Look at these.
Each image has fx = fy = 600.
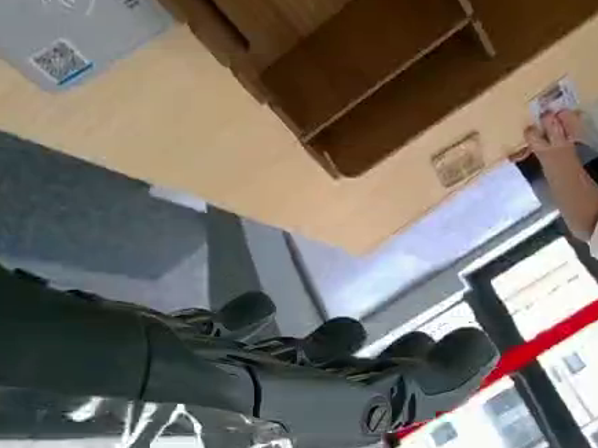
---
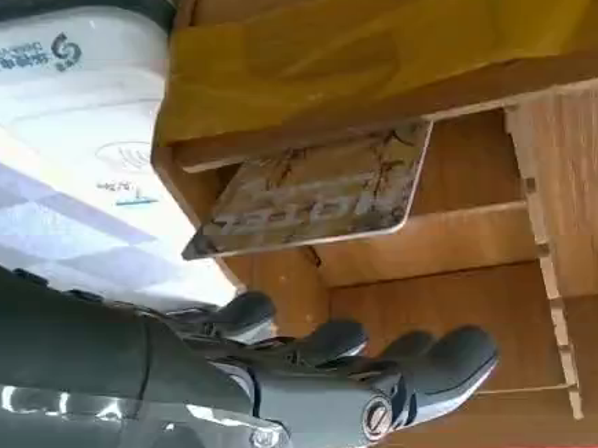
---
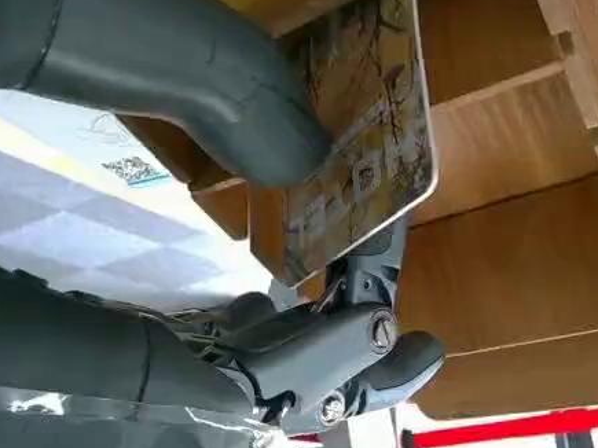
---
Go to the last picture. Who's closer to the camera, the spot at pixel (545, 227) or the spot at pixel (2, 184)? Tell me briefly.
That's the spot at pixel (545, 227).
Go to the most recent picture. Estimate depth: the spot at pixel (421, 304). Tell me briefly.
About 23.4cm from the camera.
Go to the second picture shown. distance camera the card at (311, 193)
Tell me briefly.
13.9cm, roughly.
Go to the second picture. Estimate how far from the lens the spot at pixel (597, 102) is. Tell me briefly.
Its depth is about 18.2cm.
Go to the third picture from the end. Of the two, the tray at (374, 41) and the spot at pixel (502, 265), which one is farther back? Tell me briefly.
The spot at pixel (502, 265), it's more distant.
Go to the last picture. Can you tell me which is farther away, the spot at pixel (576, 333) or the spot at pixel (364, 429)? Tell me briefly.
The spot at pixel (364, 429).
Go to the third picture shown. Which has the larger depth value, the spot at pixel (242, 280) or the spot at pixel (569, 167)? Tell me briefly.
The spot at pixel (242, 280), by depth.
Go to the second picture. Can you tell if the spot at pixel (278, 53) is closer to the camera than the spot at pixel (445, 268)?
Yes.
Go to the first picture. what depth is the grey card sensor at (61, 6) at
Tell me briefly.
That's 28.6cm.
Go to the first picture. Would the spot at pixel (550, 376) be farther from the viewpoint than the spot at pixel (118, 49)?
Yes.
